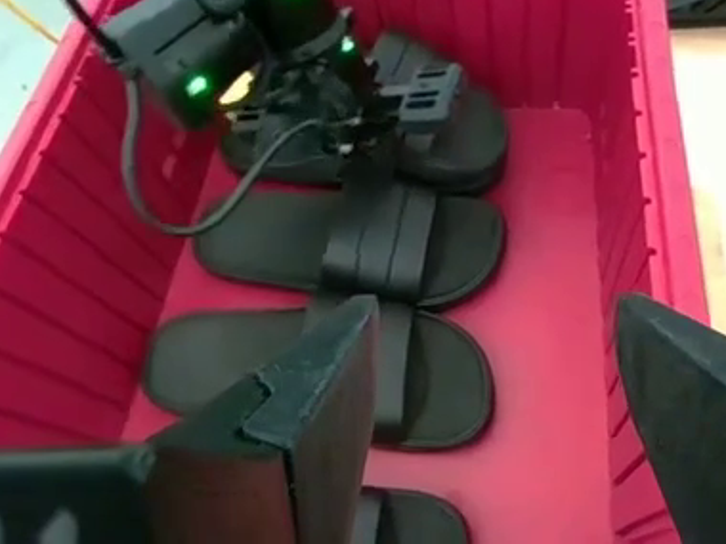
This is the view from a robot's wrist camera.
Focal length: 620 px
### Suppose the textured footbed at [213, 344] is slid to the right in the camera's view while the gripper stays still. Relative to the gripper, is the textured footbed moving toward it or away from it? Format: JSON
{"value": "toward it"}

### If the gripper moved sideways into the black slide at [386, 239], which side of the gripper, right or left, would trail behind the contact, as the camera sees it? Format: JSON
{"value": "right"}

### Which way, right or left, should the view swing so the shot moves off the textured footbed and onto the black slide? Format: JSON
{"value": "right"}

